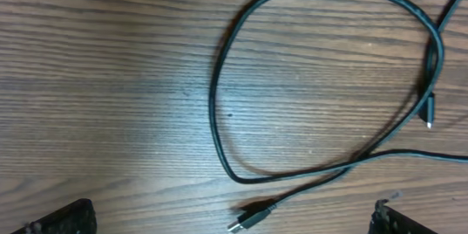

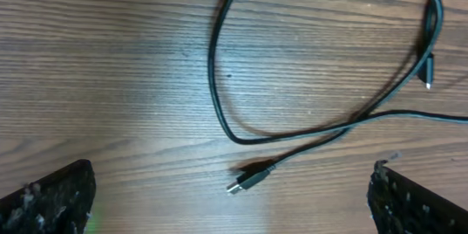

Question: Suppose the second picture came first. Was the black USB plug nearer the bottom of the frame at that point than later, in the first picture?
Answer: No.

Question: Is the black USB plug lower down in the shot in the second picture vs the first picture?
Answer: No.

